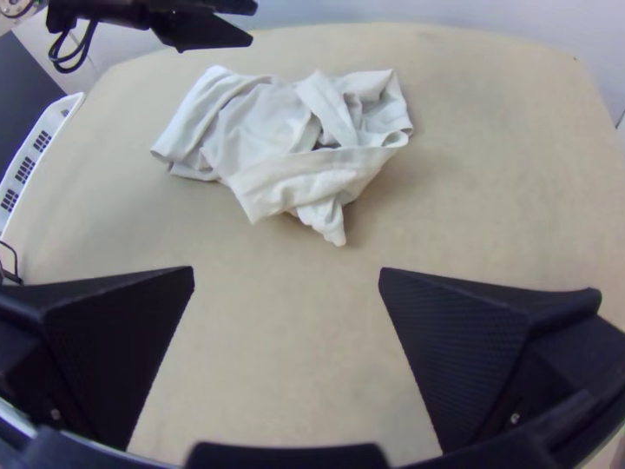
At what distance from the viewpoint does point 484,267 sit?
0.776ft

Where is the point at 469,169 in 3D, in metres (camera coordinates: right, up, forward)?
(0.164, 0.062, 0.275)

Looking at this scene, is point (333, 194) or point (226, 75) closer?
point (333, 194)

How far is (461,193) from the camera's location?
0.880ft

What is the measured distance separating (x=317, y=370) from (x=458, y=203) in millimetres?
200

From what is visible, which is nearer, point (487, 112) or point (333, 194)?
point (333, 194)

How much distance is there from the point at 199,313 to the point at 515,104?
1.462ft

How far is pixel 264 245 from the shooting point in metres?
0.297

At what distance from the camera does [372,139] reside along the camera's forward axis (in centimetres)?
28.4

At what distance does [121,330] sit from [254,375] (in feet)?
0.699

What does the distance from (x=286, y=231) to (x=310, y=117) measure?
0.114 meters

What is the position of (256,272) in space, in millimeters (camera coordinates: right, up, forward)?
(-54, -37, 287)

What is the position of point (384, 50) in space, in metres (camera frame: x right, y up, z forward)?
(0.114, 0.271, 0.378)

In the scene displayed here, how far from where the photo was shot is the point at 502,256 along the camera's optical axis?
0.235 m

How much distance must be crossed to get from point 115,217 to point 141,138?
155 mm

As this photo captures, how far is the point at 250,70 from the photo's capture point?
42.9 centimetres

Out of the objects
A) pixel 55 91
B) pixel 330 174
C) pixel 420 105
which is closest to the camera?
pixel 330 174

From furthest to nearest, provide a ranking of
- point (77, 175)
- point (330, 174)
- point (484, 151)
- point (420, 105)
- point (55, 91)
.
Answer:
point (55, 91)
point (77, 175)
point (420, 105)
point (484, 151)
point (330, 174)

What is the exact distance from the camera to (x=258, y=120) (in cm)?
30.2

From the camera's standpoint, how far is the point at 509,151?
0.270 m

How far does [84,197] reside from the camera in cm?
41.3

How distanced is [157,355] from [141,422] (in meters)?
0.278

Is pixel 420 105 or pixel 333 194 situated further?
pixel 420 105
